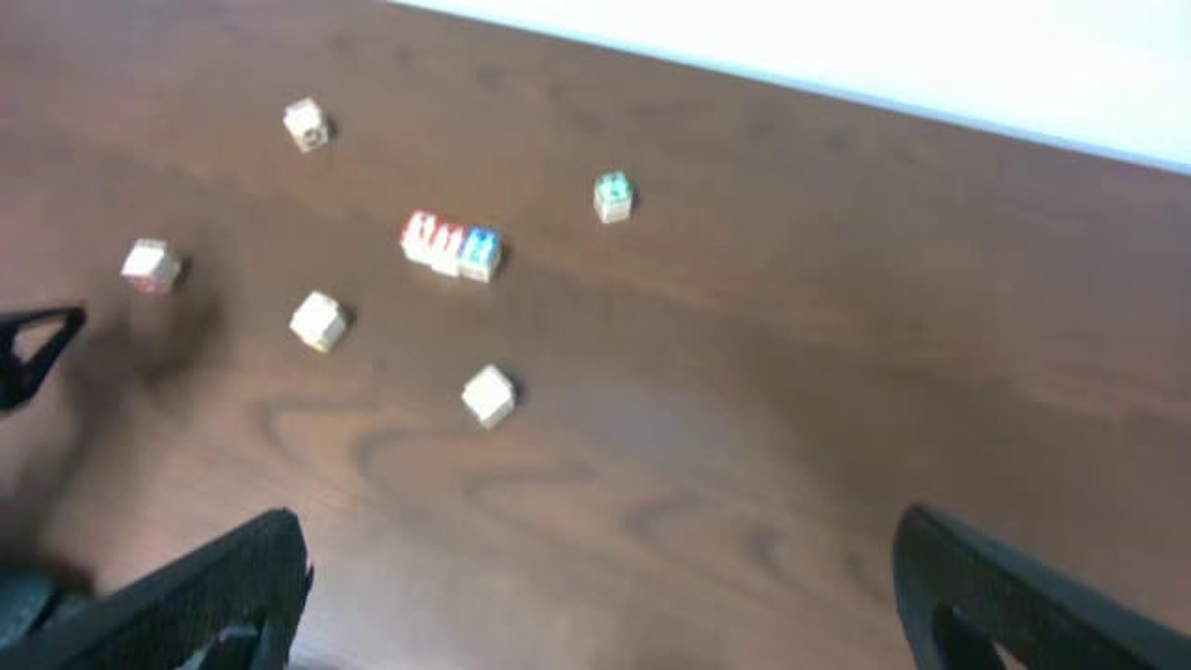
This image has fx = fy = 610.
Determine the physical width of the block at [490, 399]. Tell me briefly. -> To grasp the block at [490, 399], the gripper must open about 0.040 m.
How far should the jaws open to grab the cube at [321, 317]? Tell me briefly. -> To fit around the cube at [321, 317], the fingers should spread 0.043 m.
If I drew a straight line from the block at [490, 399] to the cube at [321, 317], how long would it be? Tell me briefly. -> As the crow flies, the block at [490, 399] to the cube at [321, 317] is 0.173 m.
What distance separates the cube at [321, 317] from the camera? Tell me briefly. -> The cube at [321, 317] has a depth from the camera of 0.533 m.
